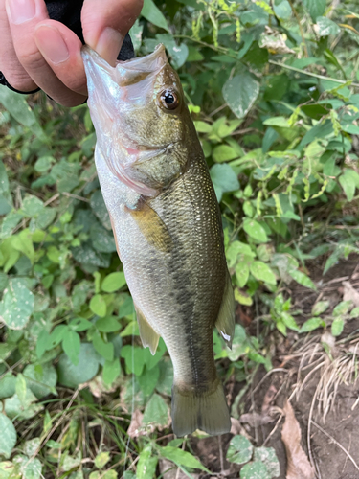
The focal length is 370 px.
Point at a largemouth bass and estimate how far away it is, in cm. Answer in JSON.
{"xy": [166, 226], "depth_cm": 20.9}
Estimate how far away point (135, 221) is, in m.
0.210
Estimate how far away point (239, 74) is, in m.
0.312
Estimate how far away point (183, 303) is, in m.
0.221
